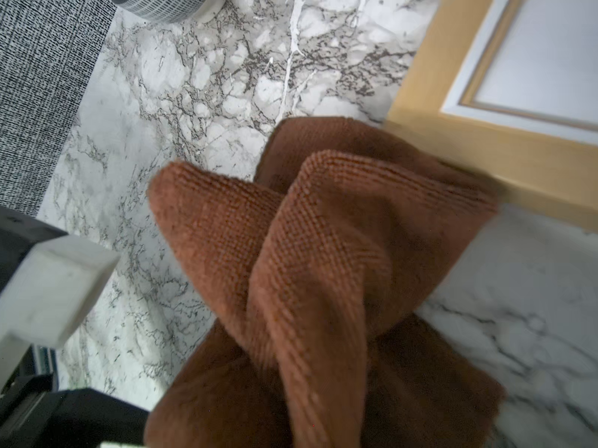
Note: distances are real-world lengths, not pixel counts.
The estimated distance from the point at (581, 287) to the point at (14, 250) is 17.3 centimetres.
The point at (398, 132) sits 9.5 centimetres from the camera.
Straight-line distance, the point at (447, 138) to the point at (398, 132): 1.7 centimetres.
The distance from the point at (359, 100) to the point at (380, 94) is 1.1 centimetres.
The distance between the camera and the point at (184, 79) comes out to 22.1 centimetres.
Of the two, the point at (447, 138) and the point at (359, 100), the farther is the point at (359, 100).
By my estimate, the point at (581, 287) is 7.9 centimetres from the camera.
Given the point at (380, 94) and the point at (14, 250), the farther one from the lens is the point at (380, 94).
